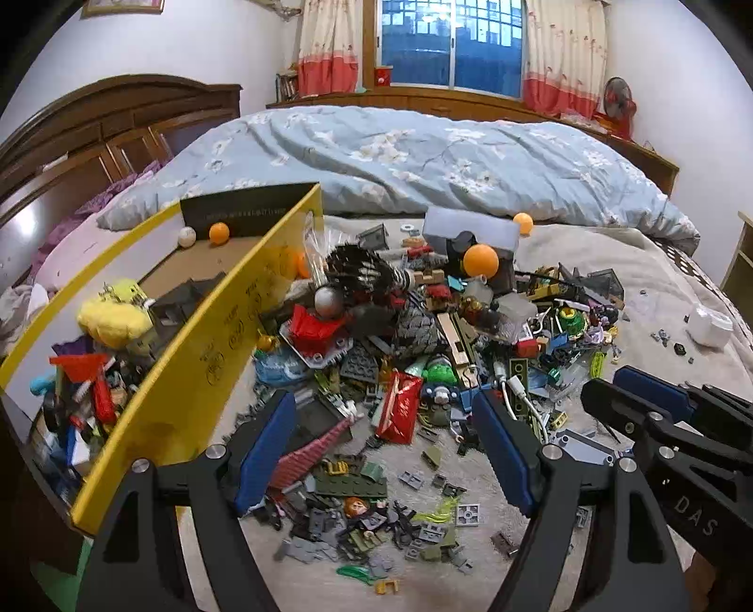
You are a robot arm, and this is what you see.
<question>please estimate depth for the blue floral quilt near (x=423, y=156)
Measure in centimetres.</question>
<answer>About 56.5 cm.</answer>
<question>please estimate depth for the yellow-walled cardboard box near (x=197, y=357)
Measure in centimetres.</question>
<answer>About 17.0 cm.</answer>
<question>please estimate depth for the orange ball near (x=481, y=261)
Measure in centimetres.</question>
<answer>About 29.1 cm.</answer>
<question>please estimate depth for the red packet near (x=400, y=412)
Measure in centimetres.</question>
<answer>About 20.5 cm.</answer>
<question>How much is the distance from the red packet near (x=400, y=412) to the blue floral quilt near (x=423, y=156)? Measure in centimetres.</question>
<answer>About 56.3 cm.</answer>
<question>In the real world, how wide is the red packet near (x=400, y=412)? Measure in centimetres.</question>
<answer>About 2.7 cm.</answer>
